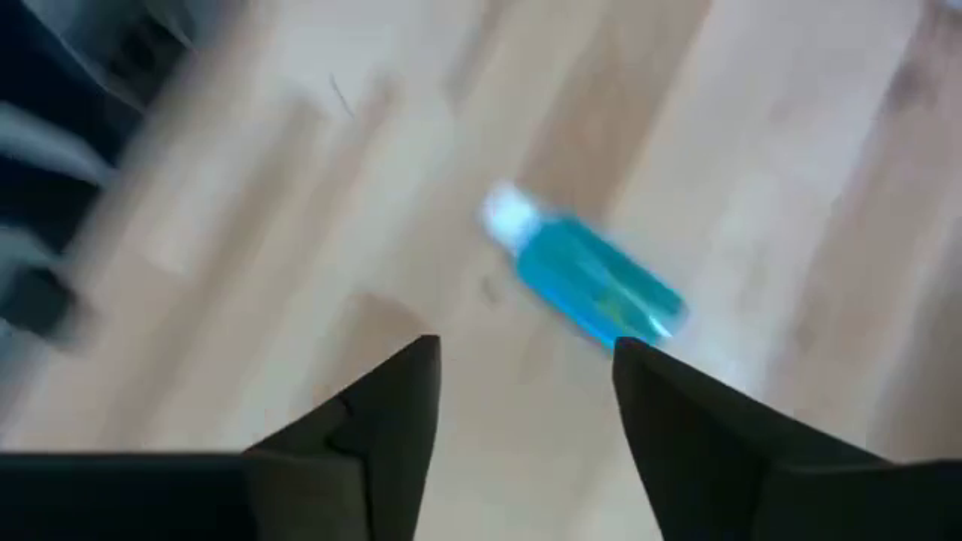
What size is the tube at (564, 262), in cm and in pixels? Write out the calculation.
Actual size ~ 9.9 cm
Opposite edges: (485, 202), (666, 339)
Size in the image = sqrt((666 - 485)**2 + (339 - 202)**2) = 227 px
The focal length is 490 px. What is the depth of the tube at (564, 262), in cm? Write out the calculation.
Depth = focal length * actual size / size in the image = 490 * 9.9 / 227 = 21.4 cm
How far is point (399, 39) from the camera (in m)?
0.25
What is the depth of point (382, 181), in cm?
23.7
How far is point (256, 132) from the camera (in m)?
0.25
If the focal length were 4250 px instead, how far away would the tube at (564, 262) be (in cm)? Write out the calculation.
Depth = focal length * actual size / size in the image = 4250 * 9.9 / 227 = 185.4 cm
